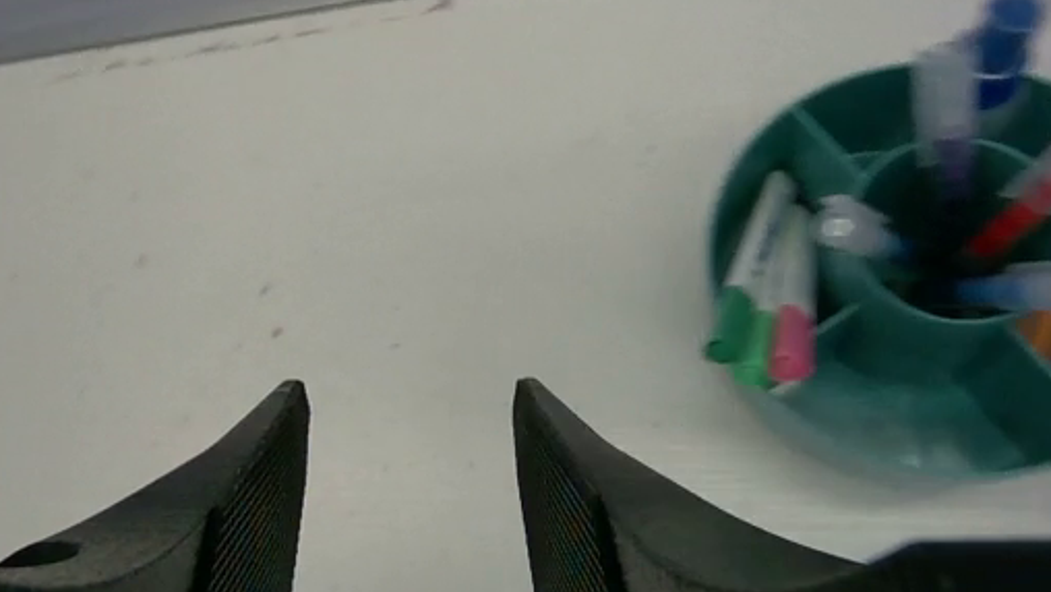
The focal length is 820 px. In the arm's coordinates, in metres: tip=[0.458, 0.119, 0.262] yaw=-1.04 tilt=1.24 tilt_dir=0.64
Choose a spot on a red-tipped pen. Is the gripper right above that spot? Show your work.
Red-tipped pen: at (1029, 218)
Where the gripper would land: (587, 495)
Gap right in the picture ≈ 0.154 m
Gap up in the picture ≈ 0.069 m
Picture right, in the arm's axes = (cos(yaw), sin(yaw)) = (cos(-1.04), sin(-1.04)) = (0.506, -0.862)
Picture up, in the arm's axes = (-sin(yaw), cos(yaw)) = (0.862, 0.506)
Move = gap right · picture right + gap up · picture up = 0.154 · (0.506, -0.862) + 0.069 · (0.862, 0.506) = (0.137, -0.098) m
Goal = tip + move = (0.458, 0.119) + (0.137, -0.098) = (0.595, 0.021) m
Distance to move = √(0.137² + (-0.098)²) = 0.168 m
Lined up (within 0.02 m)? 0.168 ≥ 0.02, so no
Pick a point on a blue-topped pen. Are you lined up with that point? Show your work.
Blue-topped pen: at (992, 32)
Where the gripper would land: (587, 495)
Gap right in the picture ≈ 0.144 m
Gap up in the picture ≈ 0.115 m
Picture right, in the arm's axes = (cos(yaw), sin(yaw)) = (cos(-1.04), sin(-1.04)) = (0.506, -0.862)
Picture up, in the arm's axes = (-sin(yaw), cos(yaw)) = (0.862, 0.506)
Move = gap right · picture right + gap up · picture up = 0.144 · (0.506, -0.862) + 0.115 · (0.862, 0.506) = (0.172, -0.066) m
Goal = tip + move = (0.458, 0.119) + (0.172, -0.066) = (0.630, 0.053) m
Distance to move = √(0.172² + (-0.066)²) = 0.184 m
Lined up (within 0.02 m)? 0.184 ≥ 0.02, so no
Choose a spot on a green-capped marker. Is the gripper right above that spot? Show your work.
Green-capped marker: at (752, 270)
Where the gripper would land: (587, 495)
Gap right in the picture ≈ 0.074 m
Gap up in the picture ≈ 0.068 m
Picture right, in the arm's axes = (cos(yaw), sin(yaw)) = (cos(-1.04), sin(-1.04)) = (0.506, -0.862)
Picture up, in the arm's axes = (-sin(yaw), cos(yaw)) = (0.862, 0.506)
Move = gap right · picture right + gap up · picture up = 0.074 · (0.506, -0.862) + 0.068 · (0.862, 0.506) = (0.096, -0.029) m
Goal = tip + move = (0.458, 0.119) + (0.096, -0.029) = (0.554, 0.090) m
Distance to move = √(0.096² + (-0.029)²) = 0.100 m
Lined up (within 0.02 m)? 0.100 ≥ 0.02, so no
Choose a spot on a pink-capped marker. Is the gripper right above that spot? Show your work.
Pink-capped marker: at (797, 290)
Where the gripper would land: (587, 495)
Gap right in the picture ≈ 0.088 m
Gap up in the picture ≈ 0.060 m
Picture right, in the arm's axes = (cos(yaw), sin(yaw)) = (cos(-1.04), sin(-1.04)) = (0.506, -0.862)
Picture up, in the arm's axes = (-sin(yaw), cos(yaw)) = (0.862, 0.506)
Move = gap right · picture right + gap up · picture up = 0.088 · (0.506, -0.862) + 0.060 · (0.862, 0.506) = (0.096, -0.045) m
Goal = tip + move = (0.458, 0.119) + (0.096, -0.045) = (0.554, 0.074) m
Distance to move = √(0.096² + (-0.045)²) = 0.106 m
Lined up (within 0.02 m)? 0.106 ≥ 0.02, so no
